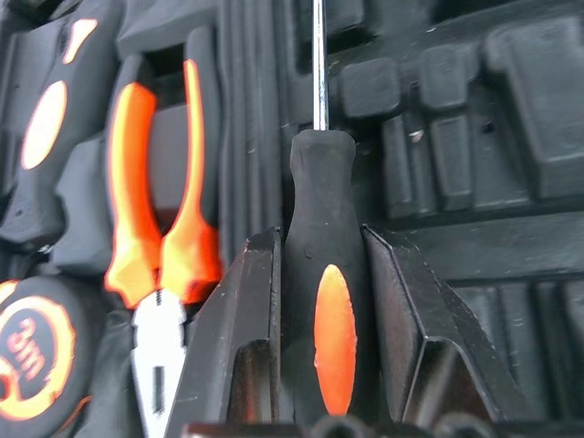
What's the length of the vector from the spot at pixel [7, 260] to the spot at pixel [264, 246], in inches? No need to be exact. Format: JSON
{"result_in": 5}

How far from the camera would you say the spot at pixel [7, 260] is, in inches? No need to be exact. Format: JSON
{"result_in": 6}

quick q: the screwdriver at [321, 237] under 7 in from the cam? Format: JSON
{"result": true}

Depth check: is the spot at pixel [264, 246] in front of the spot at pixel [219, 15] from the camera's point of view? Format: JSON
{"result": true}

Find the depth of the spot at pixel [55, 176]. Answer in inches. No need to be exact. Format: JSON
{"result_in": 6}

